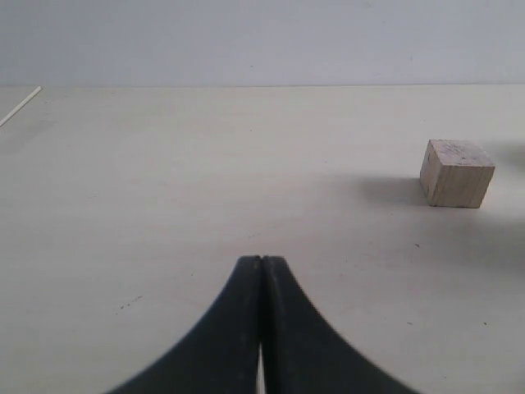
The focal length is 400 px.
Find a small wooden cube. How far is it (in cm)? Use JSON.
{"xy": [458, 168], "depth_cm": 38.4}
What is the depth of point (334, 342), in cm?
7.5
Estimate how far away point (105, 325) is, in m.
0.306
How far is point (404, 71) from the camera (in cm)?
64.7
